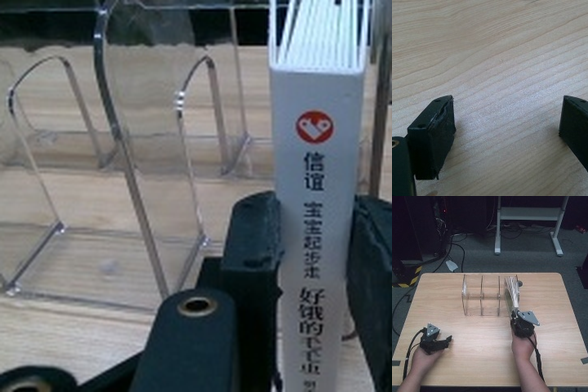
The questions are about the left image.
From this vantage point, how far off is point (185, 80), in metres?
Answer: ~0.203 metres
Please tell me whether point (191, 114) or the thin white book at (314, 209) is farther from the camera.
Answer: point (191, 114)
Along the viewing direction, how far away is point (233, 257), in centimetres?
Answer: ~7.8 centimetres
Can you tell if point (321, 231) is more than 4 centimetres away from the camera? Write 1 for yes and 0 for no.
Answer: 1
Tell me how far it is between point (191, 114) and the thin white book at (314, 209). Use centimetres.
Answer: ~26.7 centimetres
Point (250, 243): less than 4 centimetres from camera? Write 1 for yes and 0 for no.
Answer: 0
